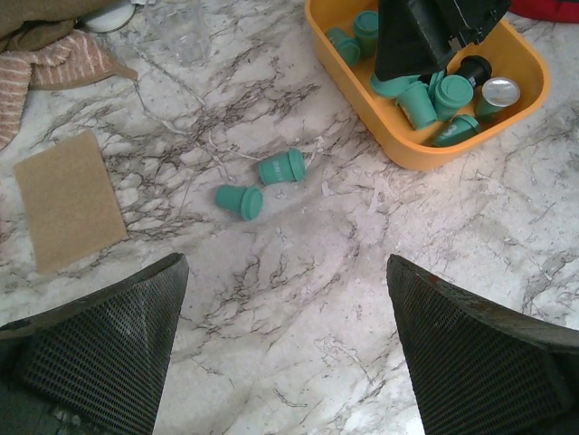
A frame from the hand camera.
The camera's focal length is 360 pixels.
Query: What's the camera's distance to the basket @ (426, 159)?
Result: About 12.8 inches.
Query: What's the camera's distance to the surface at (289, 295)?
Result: About 13.5 inches.
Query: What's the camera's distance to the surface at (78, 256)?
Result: About 14.7 inches.
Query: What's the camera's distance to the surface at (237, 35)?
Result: About 17.9 inches.
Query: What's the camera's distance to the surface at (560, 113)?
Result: About 14.9 inches.
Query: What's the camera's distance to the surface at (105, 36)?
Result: About 18.6 inches.
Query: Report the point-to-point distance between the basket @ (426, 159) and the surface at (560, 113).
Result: Roughly 7.2 inches.
